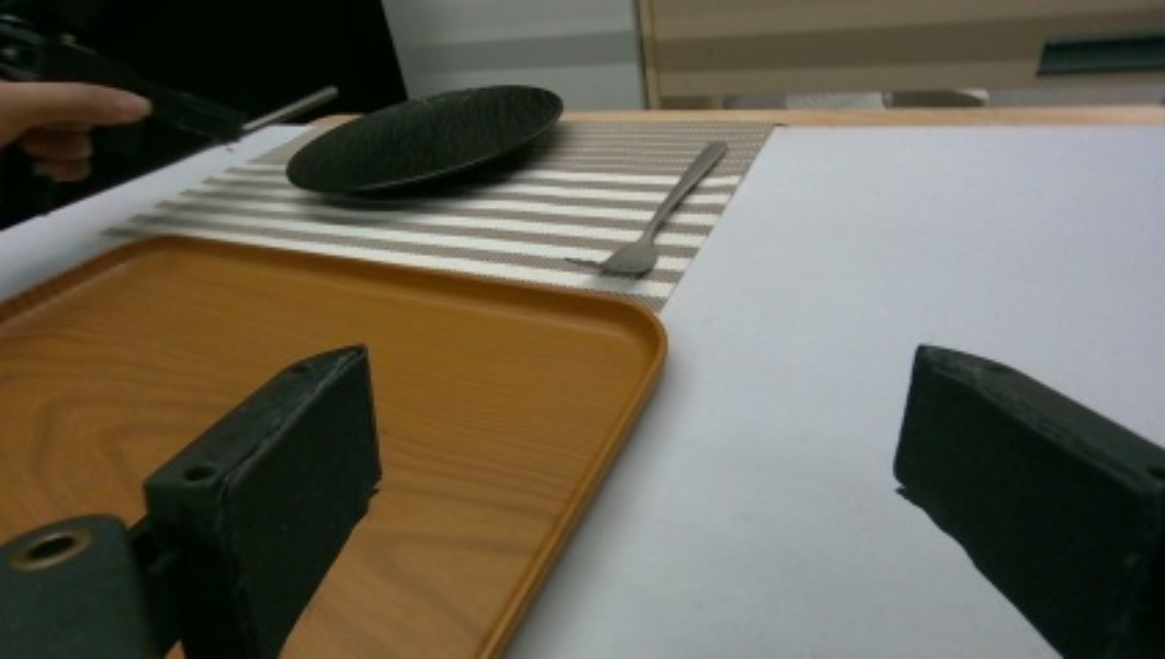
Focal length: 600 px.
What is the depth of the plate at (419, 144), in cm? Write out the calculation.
Actual span ≈ 20.3 cm
Opposite edges: (287, 175), (561, 106)
Apparent span = √((561 - 287)² + (175 - 106)²) = 283 px
Distance = focal length × actual span / apparent span = 600 × 20.3 / 283 = 43.0 cm
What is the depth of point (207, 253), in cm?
36.8
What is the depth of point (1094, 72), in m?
1.10
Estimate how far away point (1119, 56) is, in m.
1.07
